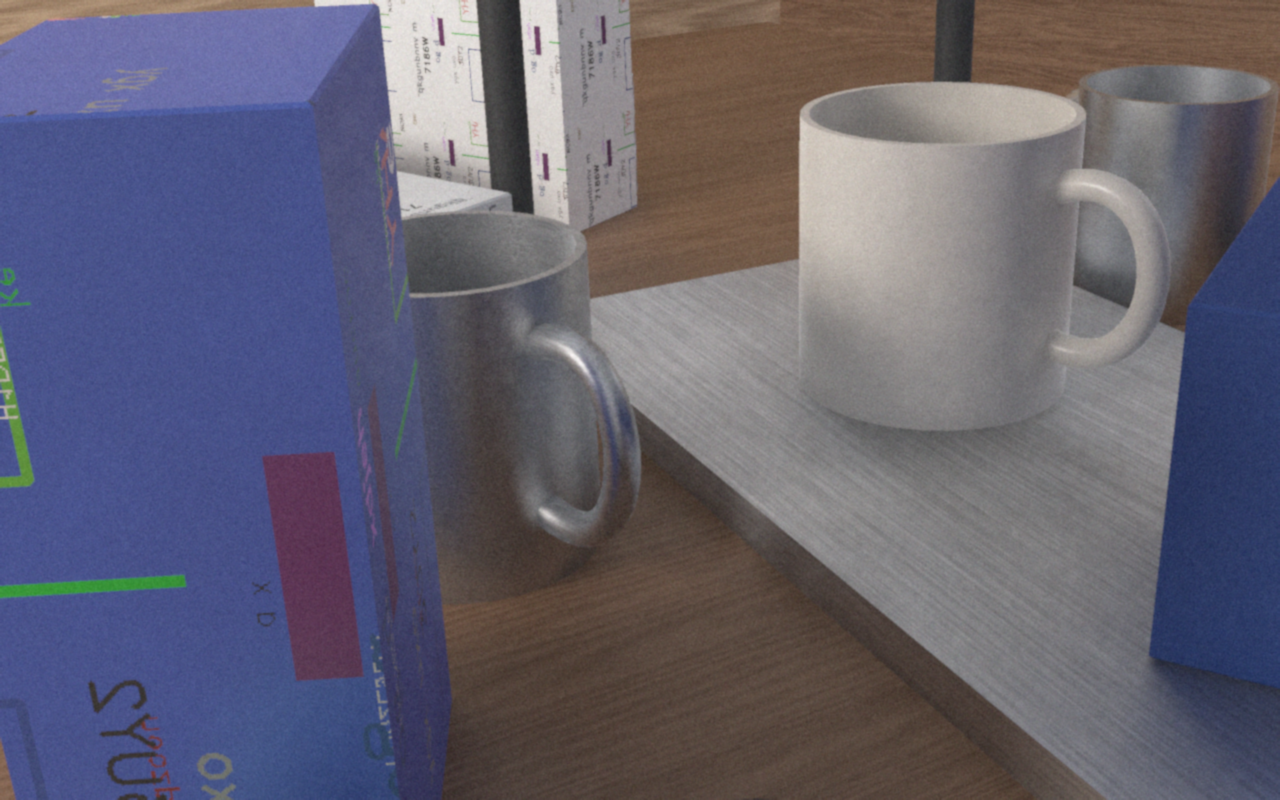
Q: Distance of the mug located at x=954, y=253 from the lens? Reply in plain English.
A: In camera coordinates, the mug located at x=954, y=253 has a depth of 0.468 m.
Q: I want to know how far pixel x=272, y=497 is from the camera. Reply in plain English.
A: Pixel x=272, y=497 is at a depth of 0.256 m.
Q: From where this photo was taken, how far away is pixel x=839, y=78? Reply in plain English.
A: Pixel x=839, y=78 sits 1.071 m from the camera.
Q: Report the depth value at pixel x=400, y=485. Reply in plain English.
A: The distance from the camera to pixel x=400, y=485 is 0.309 m.
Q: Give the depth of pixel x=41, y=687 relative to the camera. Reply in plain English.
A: The camera sees pixel x=41, y=687 at a depth of 0.268 m.
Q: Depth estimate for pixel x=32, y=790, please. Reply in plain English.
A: From the viewpoint of this photo, pixel x=32, y=790 is 0.277 m away.
